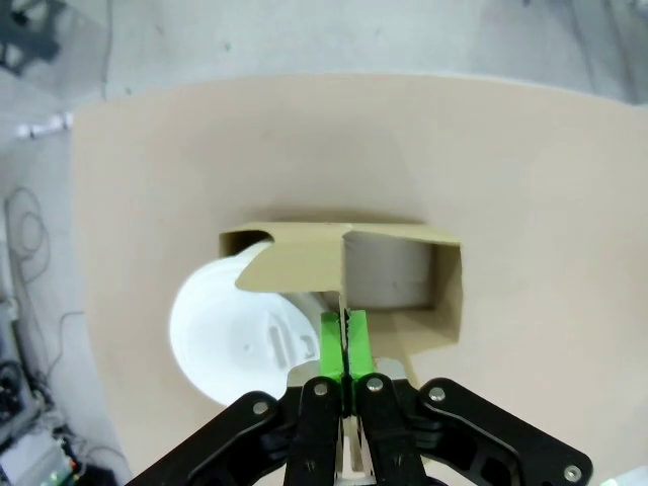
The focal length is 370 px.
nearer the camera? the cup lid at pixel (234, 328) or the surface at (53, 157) the cup lid at pixel (234, 328)
